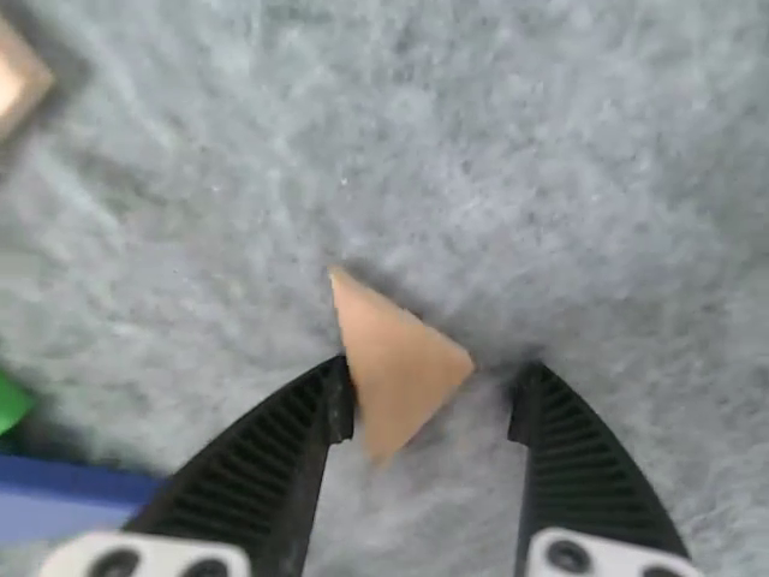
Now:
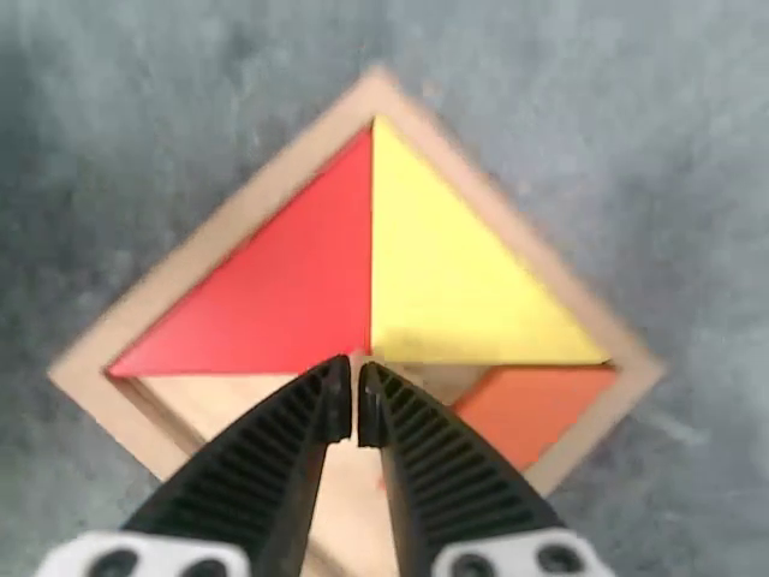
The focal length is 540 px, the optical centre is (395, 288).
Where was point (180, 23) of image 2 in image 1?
out of view
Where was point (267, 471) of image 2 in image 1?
on the gripper
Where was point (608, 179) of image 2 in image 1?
out of view
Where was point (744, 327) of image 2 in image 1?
[237, 54]
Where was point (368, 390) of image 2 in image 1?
on the gripper
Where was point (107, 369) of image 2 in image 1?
out of view
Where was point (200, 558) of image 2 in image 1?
on the gripper
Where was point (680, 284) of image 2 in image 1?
out of view
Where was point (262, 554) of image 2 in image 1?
on the gripper
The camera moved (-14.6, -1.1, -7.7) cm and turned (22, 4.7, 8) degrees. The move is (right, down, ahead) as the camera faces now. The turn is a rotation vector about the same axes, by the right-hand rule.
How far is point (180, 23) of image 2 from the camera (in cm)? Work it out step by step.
In image 1: out of view, so can't triangulate
Estimated depth: about 14.9 cm
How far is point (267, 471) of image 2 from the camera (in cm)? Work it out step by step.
In image 1: it moves with the camera, so can't triangulate
Estimated depth: about 9.3 cm
